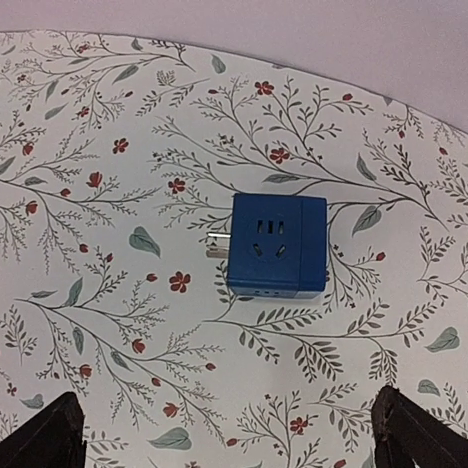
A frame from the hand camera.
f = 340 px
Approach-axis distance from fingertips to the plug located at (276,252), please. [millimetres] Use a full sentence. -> Projected onto the approach axis, the distance from the fingertips to the plug located at (276,252) comes to 114 mm.
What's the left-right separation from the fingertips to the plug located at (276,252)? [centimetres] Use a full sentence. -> The lateral move that lines the hand up with the plug located at (276,252) is 3.1 cm right.
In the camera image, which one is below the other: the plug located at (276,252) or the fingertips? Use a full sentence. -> The fingertips appear below the plug located at (276,252) in the camera image.
